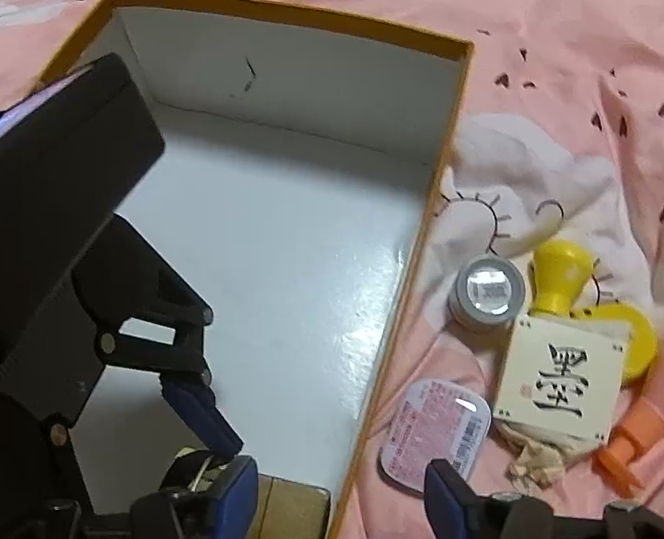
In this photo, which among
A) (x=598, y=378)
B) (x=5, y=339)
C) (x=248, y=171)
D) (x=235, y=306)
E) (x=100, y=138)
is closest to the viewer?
(x=5, y=339)

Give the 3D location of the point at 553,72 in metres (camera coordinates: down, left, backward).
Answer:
(-0.158, -0.168, -0.381)

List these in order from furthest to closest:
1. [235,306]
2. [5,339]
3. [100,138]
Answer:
[235,306]
[100,138]
[5,339]

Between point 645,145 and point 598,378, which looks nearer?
point 598,378

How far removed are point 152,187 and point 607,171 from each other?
0.304 metres

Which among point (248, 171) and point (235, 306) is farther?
point (248, 171)

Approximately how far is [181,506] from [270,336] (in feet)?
0.703

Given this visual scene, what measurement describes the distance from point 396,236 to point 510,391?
0.118m

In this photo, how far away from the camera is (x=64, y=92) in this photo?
0.102 m

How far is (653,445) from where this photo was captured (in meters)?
0.255

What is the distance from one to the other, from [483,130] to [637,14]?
235 mm

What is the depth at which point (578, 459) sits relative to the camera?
26.1 centimetres

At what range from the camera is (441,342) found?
30.9 centimetres

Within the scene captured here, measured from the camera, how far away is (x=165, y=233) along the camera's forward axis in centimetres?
34.1

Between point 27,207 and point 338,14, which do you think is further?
point 338,14

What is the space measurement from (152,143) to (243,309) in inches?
7.68

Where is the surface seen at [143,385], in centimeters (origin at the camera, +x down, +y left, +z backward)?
(6.5, 11.0, -29.9)

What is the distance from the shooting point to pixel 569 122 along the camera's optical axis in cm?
33.5

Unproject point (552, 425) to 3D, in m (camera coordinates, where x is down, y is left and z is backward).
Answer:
(0.078, -0.114, -0.257)

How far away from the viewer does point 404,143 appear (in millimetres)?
339

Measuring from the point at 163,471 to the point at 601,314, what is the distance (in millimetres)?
273

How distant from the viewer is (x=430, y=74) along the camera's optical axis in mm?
278

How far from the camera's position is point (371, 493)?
0.267 m
